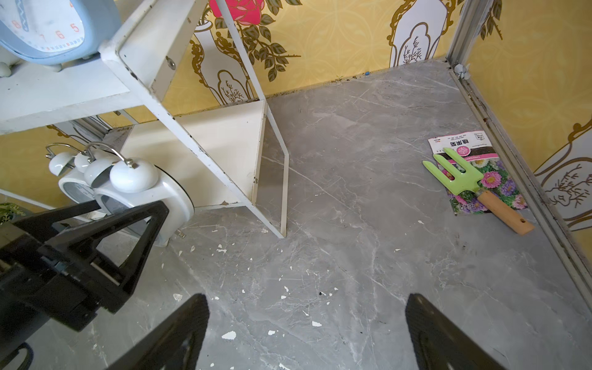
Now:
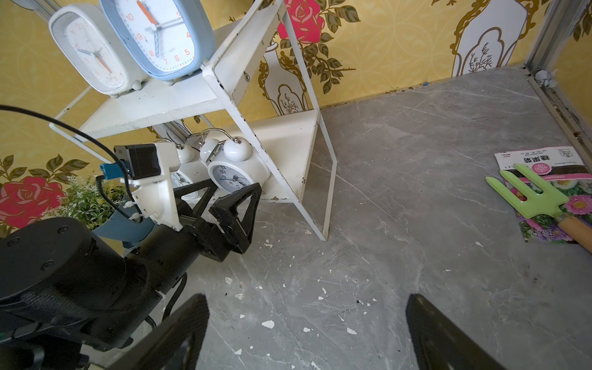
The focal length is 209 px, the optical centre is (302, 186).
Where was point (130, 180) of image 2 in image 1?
moved
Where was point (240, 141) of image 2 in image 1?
moved
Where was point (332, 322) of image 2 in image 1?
[297, 319]
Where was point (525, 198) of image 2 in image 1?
[453, 177]
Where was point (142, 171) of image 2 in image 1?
moved
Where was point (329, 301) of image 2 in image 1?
[292, 298]
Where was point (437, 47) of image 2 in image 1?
[375, 37]
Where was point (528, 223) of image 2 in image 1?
[456, 199]
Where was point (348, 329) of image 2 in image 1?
[313, 322]
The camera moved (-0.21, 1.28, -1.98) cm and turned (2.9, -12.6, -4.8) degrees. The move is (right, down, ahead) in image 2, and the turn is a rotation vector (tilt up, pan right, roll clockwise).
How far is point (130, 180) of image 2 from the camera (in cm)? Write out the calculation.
Match in image 1: it moved, so can't triangulate
Estimated depth ≈ 20.4 cm
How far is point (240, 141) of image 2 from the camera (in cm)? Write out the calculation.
Match in image 1: it moved, so can't triangulate
Estimated depth ≈ 29.1 cm
